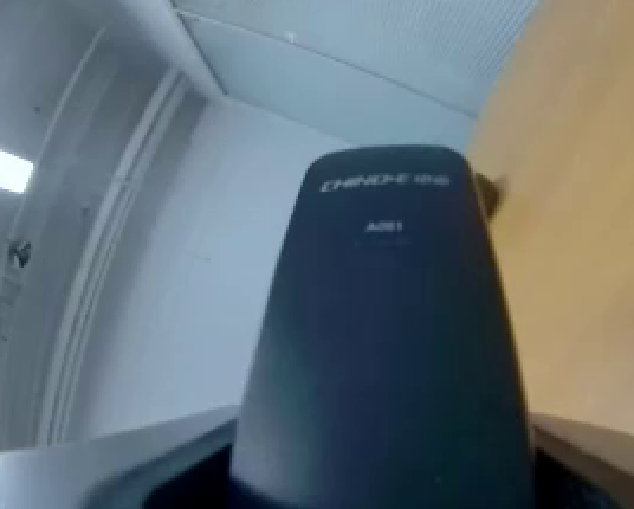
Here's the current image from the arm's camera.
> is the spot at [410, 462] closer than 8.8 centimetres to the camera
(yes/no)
Yes
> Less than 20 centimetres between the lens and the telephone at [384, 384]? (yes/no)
Yes
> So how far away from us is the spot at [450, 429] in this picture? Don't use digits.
Seven centimetres
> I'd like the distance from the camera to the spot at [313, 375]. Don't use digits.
Eight centimetres
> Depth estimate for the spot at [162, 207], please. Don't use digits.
Three hundred sixteen centimetres
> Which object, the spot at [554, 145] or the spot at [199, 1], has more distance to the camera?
The spot at [199, 1]
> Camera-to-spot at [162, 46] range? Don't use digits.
Two hundred thirty-nine centimetres
